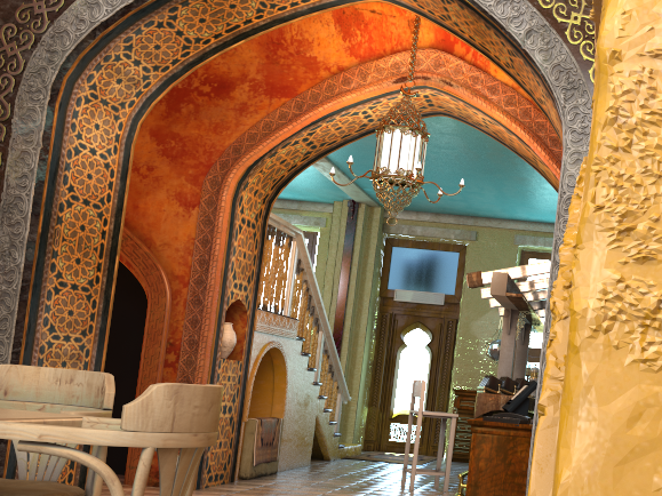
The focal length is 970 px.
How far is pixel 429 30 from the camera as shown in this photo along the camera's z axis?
1028 cm

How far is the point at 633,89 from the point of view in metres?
0.96

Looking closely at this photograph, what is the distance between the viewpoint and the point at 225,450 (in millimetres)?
11208

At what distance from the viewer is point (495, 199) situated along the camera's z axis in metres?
16.2

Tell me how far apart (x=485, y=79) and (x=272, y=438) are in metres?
5.09

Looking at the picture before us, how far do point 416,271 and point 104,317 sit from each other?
33.7 feet

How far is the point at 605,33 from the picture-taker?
3.22 feet

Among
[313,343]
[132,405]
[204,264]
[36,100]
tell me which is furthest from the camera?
[313,343]

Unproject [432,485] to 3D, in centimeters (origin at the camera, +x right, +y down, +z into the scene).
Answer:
(127, 303, 1247)

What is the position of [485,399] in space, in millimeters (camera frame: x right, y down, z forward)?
(1706, 1706, 11020)

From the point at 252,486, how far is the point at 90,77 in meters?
4.98

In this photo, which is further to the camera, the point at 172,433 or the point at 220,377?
the point at 220,377

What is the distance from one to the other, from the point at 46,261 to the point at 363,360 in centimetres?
1049

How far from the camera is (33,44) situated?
7911 mm

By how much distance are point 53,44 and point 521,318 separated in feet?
25.1

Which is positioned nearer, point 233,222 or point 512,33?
point 512,33

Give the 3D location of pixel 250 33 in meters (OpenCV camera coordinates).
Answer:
(-0.63, -1.73, 8.69)

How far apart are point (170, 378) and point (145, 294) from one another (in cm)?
142

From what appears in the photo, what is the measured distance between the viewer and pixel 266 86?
10927 mm

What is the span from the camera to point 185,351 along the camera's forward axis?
1068 centimetres

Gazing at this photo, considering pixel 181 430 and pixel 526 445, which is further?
pixel 526 445

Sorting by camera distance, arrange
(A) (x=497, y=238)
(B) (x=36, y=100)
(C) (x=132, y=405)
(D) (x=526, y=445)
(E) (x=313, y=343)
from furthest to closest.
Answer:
(A) (x=497, y=238) → (E) (x=313, y=343) → (B) (x=36, y=100) → (D) (x=526, y=445) → (C) (x=132, y=405)

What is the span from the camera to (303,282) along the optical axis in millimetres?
13807
